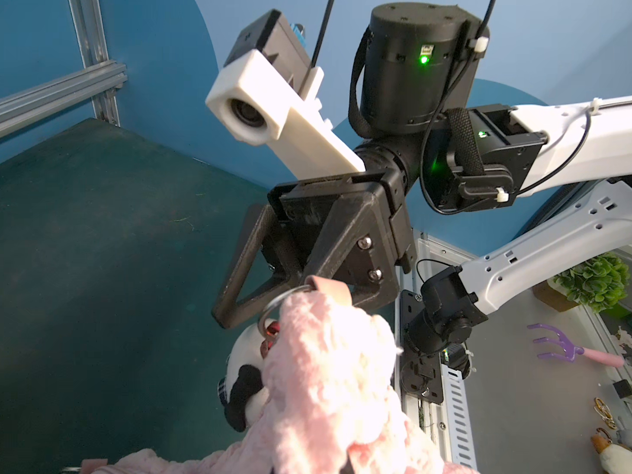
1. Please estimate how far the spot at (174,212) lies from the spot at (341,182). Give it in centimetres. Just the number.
44.4
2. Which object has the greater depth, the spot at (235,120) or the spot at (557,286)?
spot at (557,286)
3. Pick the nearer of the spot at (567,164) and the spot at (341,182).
spot at (341,182)
